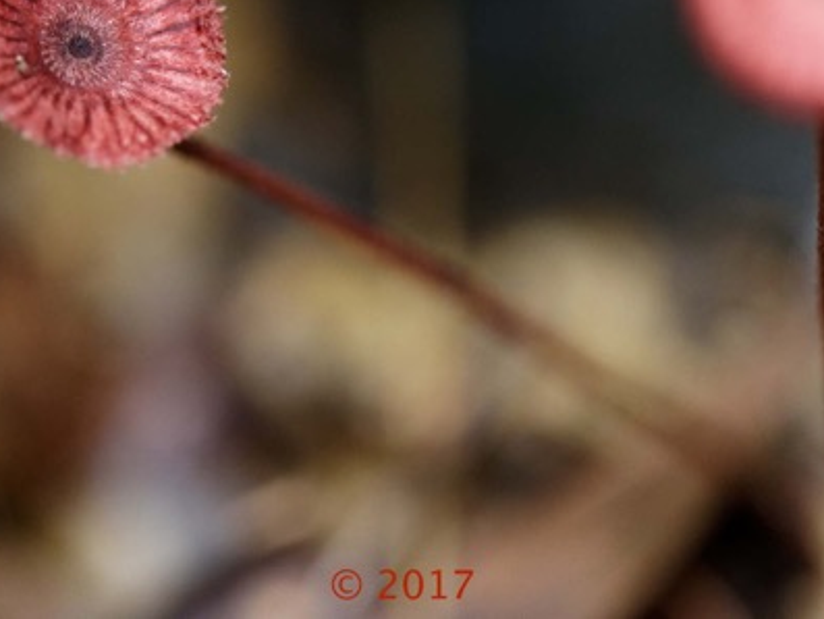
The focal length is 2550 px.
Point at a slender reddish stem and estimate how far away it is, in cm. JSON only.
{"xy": [488, 312], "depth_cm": 8.7}
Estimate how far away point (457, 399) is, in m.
0.10
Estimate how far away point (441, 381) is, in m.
0.10
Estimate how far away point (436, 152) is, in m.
0.11
